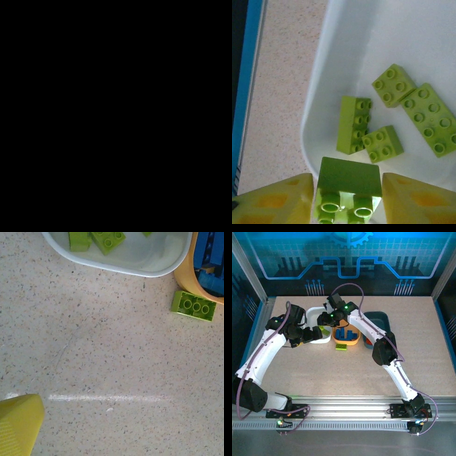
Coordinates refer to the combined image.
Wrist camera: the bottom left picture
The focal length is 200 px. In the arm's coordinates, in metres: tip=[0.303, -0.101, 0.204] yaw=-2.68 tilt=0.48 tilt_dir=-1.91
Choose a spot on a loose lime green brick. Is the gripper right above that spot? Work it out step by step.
Loose lime green brick: pixel (193, 306)
Spot straight below the gripper: (92, 339)
Offset right in the picture ≈ 0.146 m
Offset up in the picture ≈ 0.046 m
Picture right, in the arm's axes = (cos(yaw), sin(yaw)) = (cos(-2.68), sin(-2.68)) = (-0.895, -0.445)
Picture up, in the arm's axes = (-sin(yaw), cos(yaw)) = (0.445, -0.895)
Move = offset right · picture right + offset up · picture up = 0.146 · (-0.895, -0.445) + 0.046 · (0.445, -0.895) = (-0.110, -0.106) m
Goal = tip + move = (0.303, -0.101) + (-0.110, -0.106) = (0.193, -0.207) m
Distance to move = √((-0.110)² + (-0.106)²) = 0.153 m
Lined up (within 0.02 m)? 0.153 ≥ 0.02, so no
